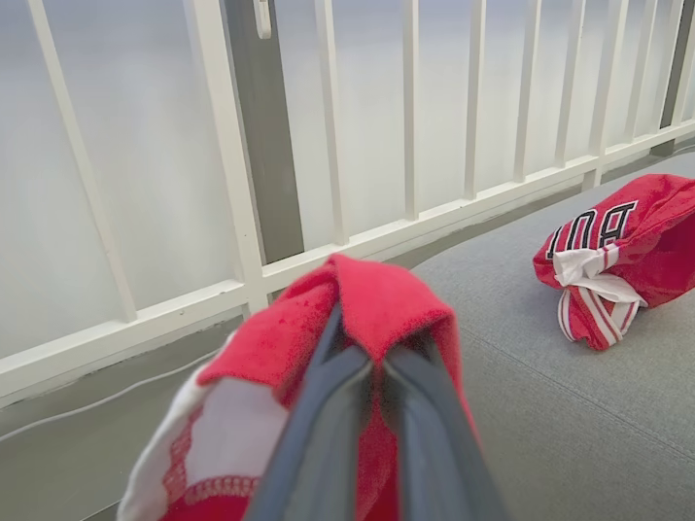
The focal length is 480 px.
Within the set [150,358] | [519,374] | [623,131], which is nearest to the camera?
[519,374]

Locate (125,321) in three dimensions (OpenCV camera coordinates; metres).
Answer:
(-0.343, 0.094, 0.738)

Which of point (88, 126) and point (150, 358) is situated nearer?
point (88, 126)

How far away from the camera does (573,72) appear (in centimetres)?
125.9

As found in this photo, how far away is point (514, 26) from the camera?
1227 mm

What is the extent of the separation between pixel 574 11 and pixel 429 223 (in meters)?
0.72

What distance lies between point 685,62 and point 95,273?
6.698 ft

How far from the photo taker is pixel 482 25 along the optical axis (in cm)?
99.1

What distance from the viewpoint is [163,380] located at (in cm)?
90.0

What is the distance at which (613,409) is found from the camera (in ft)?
1.42

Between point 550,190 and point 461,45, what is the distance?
1.562ft

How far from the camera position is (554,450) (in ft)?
1.51

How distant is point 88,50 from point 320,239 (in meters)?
0.60

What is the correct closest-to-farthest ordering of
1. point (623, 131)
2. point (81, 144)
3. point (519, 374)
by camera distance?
point (519, 374) → point (81, 144) → point (623, 131)

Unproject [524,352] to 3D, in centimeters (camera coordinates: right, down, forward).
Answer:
(19.2, 9.9, 50.6)

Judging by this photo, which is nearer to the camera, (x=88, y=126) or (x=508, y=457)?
(x=508, y=457)

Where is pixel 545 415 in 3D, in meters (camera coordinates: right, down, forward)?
(0.200, 0.156, 0.469)

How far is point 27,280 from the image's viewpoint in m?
0.86

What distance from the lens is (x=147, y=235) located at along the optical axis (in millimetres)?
963

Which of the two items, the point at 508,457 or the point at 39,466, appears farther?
the point at 39,466

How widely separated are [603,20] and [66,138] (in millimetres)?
1501

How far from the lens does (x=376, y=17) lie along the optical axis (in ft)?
3.46

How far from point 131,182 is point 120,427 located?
448 mm
